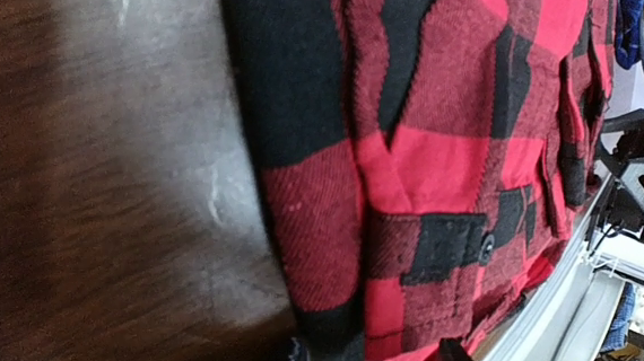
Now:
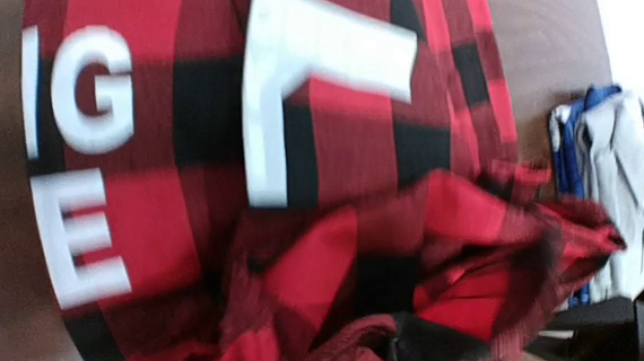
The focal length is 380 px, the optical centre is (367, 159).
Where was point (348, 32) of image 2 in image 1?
out of view
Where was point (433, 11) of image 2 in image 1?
out of view
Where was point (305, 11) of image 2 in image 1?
out of view
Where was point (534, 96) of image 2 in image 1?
out of view
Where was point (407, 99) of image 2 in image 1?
out of view
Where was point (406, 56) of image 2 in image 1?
out of view
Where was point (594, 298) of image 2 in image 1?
out of view
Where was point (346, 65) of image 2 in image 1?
out of view
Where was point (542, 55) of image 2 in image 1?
out of view
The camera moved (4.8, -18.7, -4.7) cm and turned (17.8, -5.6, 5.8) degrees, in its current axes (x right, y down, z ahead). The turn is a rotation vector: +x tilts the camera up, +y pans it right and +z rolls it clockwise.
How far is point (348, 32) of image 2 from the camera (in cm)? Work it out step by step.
In image 1: out of view, so can't triangulate
Depth by eye ≈ 13.8 cm
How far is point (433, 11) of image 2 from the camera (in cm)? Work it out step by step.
In image 1: out of view, so can't triangulate
Depth by eye ≈ 19.8 cm
